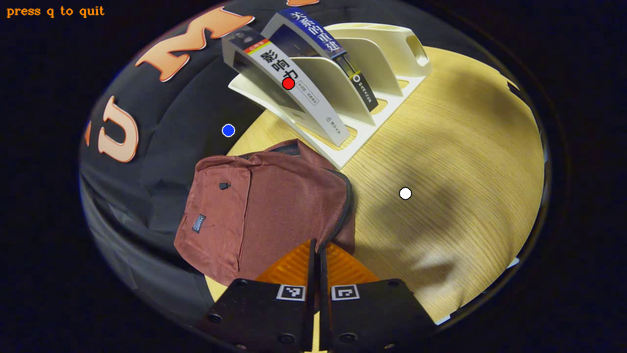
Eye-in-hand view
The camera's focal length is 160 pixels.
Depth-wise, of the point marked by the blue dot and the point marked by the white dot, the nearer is the point marked by the white dot.
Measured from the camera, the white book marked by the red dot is 0.141 metres away.
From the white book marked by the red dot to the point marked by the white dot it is 0.189 metres.
